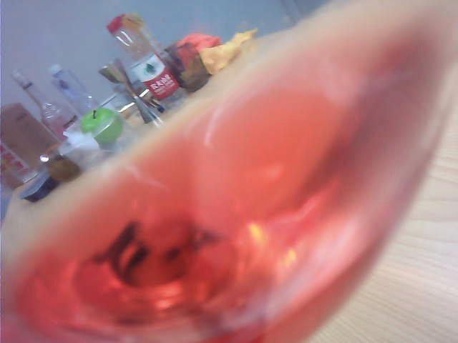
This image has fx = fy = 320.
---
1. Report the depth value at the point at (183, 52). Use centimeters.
82.3 cm
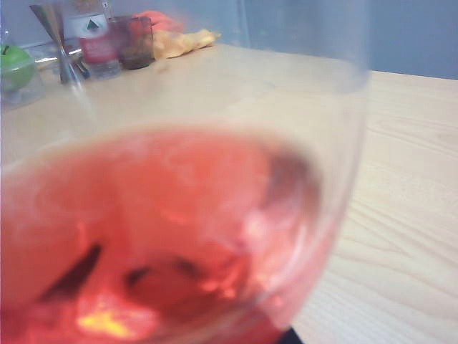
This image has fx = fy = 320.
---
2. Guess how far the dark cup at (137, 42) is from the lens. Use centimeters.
77.0 cm
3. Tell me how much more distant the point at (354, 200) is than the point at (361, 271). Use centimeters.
6.2 cm
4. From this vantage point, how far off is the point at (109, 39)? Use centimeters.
68.2 cm
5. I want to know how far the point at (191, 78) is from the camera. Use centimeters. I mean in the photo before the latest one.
83.0 cm
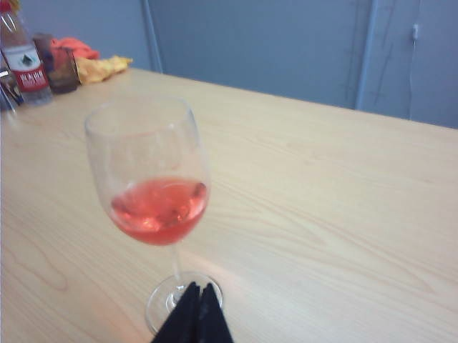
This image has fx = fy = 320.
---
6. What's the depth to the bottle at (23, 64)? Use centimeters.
74.3 cm
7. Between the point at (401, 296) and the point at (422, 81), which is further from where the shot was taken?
The point at (422, 81)
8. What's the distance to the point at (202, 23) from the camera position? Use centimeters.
215.5 cm
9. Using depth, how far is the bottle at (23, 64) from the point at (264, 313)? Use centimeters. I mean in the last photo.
76.7 cm
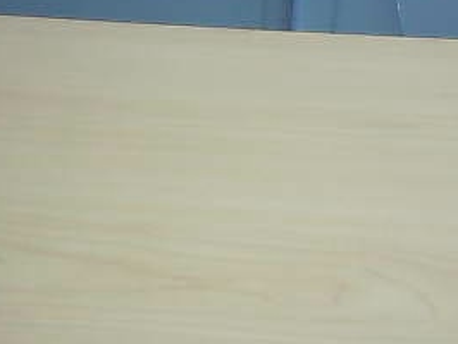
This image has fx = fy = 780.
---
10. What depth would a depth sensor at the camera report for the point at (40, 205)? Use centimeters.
44.7 cm
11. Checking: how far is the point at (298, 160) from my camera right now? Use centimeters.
49.9 cm
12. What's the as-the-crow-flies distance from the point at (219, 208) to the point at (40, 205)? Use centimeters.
10.2 cm
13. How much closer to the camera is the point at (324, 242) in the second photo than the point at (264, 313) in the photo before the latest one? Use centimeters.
8.2 cm
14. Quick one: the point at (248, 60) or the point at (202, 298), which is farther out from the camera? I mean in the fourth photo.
The point at (248, 60)
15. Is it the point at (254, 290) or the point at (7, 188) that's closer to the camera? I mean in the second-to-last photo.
The point at (254, 290)
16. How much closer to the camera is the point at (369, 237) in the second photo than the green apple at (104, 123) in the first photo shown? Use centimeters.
41.5 cm
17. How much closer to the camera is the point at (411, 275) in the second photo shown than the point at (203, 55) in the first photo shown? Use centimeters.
64.6 cm
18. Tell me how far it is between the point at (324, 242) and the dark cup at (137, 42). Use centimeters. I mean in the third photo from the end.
70.7 cm
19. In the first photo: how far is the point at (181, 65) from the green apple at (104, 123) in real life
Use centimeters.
27.5 cm
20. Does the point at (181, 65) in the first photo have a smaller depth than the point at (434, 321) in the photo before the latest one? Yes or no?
No
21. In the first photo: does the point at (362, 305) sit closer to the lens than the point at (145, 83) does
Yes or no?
Yes
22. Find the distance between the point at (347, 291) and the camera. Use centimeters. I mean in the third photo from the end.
19.3 cm
